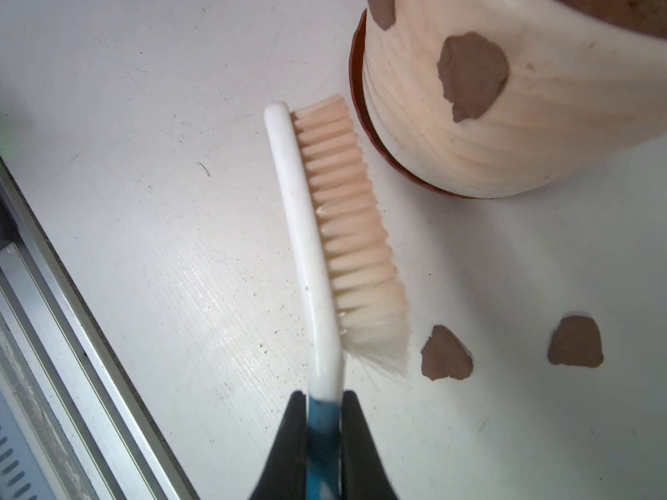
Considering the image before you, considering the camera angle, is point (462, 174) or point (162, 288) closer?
point (462, 174)

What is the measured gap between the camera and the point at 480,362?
0.249 metres

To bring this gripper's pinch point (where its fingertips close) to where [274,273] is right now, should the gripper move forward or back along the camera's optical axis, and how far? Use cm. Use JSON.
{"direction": "forward", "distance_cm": 16.0}

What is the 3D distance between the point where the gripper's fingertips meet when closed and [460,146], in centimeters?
13.8

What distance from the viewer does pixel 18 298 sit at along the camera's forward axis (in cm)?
25.3

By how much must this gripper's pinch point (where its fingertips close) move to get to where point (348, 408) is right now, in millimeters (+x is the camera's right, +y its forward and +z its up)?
(8, -12, 6)

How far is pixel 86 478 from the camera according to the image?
23.7cm

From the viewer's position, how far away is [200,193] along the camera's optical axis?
0.860 feet

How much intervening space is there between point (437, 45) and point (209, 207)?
218 mm

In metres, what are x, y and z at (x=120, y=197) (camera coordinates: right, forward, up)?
(-0.207, 0.261, 0.047)

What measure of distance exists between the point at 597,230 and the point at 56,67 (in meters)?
0.544

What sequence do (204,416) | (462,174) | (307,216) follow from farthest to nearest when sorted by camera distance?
(204,416)
(462,174)
(307,216)

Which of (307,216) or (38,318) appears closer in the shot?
(307,216)

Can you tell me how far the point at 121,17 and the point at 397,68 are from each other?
0.314 metres

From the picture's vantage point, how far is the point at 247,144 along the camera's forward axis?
26.6 cm

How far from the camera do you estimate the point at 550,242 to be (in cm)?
25.9

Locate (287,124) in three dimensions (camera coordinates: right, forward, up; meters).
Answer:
(-0.016, 0.095, 0.040)

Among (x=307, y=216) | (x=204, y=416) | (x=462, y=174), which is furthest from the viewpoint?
(x=204, y=416)

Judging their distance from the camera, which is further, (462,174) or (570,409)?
(570,409)

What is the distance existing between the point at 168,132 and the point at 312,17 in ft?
0.588

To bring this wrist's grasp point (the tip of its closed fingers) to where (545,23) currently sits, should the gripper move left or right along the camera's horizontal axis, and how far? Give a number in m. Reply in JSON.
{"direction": "right", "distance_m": 0.071}

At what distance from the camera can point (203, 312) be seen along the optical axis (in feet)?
0.827

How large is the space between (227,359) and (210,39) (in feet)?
0.961

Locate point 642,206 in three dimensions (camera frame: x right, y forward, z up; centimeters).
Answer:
(27.6, 26.2, 3.7)

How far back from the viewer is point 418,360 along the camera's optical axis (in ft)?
0.818

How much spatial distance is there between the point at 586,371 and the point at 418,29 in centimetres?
28.7

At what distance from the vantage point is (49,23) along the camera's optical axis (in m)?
0.278
